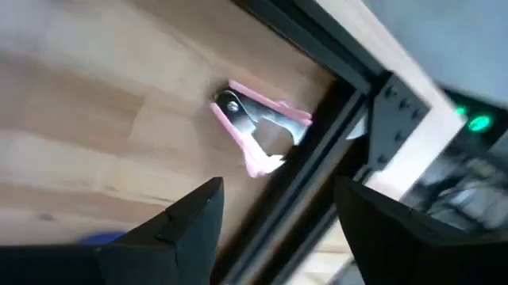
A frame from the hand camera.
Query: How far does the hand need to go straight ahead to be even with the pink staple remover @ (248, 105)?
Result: 0.041 metres
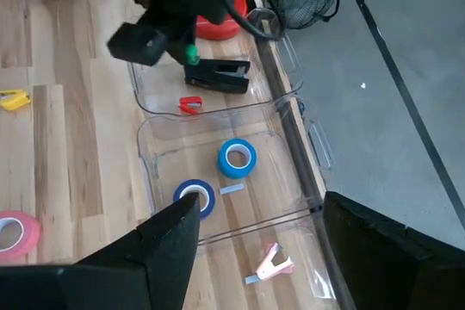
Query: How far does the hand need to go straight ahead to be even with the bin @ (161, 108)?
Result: 0.388 metres
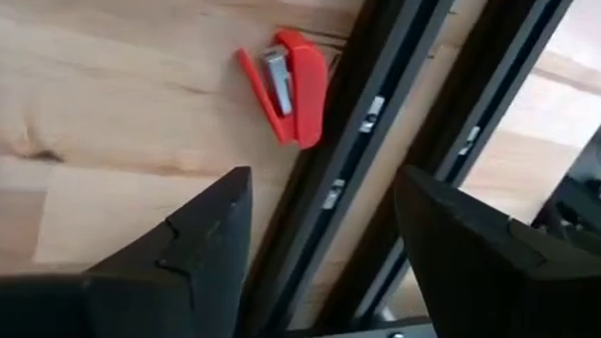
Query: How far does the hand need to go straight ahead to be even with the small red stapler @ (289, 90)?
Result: 0.036 metres
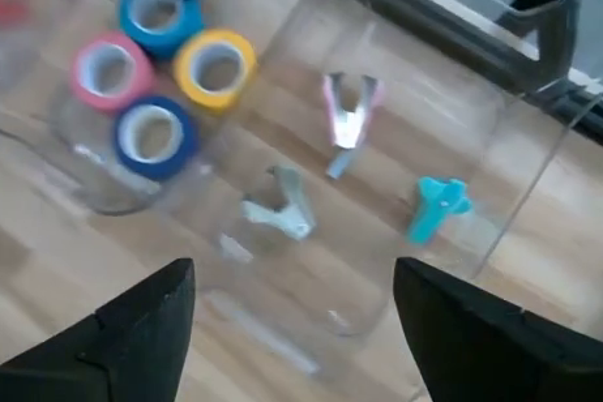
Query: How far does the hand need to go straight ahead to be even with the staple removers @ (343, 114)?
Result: 0.227 metres
